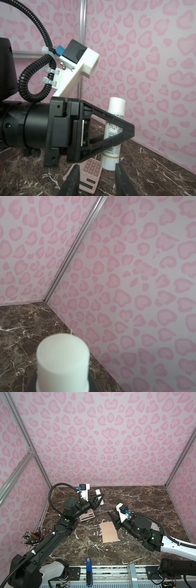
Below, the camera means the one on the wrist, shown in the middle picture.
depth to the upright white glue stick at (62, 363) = 54 millimetres
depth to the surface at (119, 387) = 682 millimetres
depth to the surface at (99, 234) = 784 millimetres
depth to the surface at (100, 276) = 791 millimetres
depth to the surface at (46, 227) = 573 millimetres
